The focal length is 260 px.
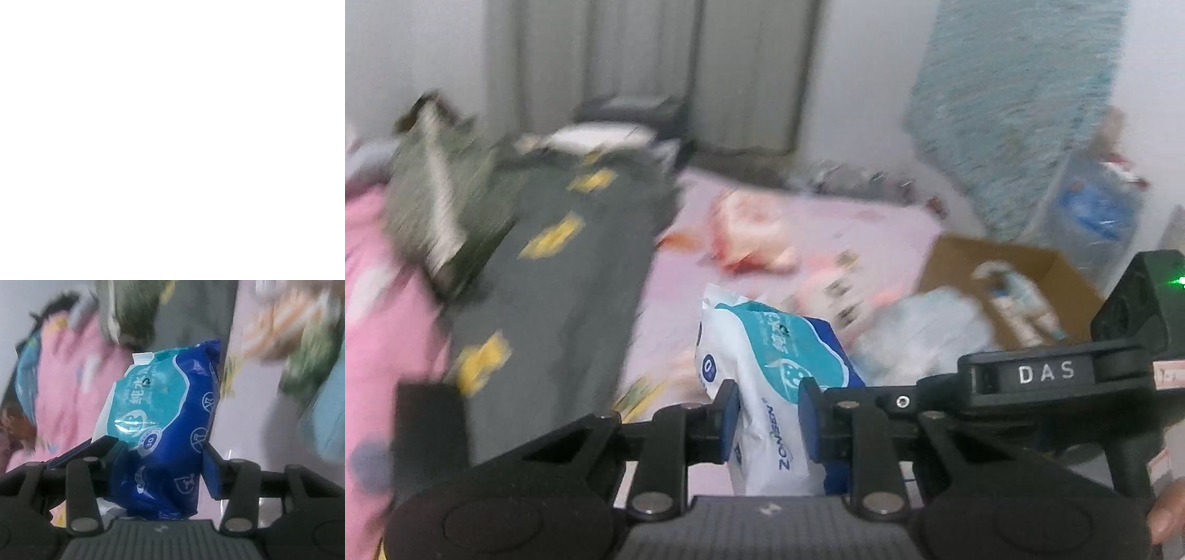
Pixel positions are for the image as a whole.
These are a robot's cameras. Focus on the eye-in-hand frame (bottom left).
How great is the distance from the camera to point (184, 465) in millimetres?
126

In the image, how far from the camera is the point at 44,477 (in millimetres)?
81

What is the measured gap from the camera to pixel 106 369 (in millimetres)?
530

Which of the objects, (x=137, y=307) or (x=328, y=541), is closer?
(x=328, y=541)

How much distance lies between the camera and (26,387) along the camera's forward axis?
1.127 metres

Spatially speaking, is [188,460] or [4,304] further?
[4,304]

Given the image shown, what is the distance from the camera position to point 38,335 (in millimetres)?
1119

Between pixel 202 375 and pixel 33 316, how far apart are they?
2392 mm

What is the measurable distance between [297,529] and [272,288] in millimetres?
293

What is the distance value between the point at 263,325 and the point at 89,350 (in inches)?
18.40

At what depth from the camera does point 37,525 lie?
0.055 meters

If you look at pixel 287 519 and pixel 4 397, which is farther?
pixel 4 397

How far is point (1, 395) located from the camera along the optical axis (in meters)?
1.861

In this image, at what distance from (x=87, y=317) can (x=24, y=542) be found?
0.904 metres

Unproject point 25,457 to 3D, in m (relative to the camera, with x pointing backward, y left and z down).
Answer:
(-1.071, 0.673, 0.193)

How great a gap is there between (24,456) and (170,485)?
3.904 ft

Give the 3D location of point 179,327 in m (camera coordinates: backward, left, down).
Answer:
(-0.402, -0.013, -0.148)

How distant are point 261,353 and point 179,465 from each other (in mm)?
212

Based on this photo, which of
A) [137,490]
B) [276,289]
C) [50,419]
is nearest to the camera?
[137,490]

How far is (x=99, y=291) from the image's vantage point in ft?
2.656

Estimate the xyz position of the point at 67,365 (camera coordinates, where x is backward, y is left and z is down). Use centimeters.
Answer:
(-68.5, 29.6, -14.8)

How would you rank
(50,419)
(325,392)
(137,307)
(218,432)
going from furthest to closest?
(50,419), (137,307), (218,432), (325,392)

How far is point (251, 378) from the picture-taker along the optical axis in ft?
1.035
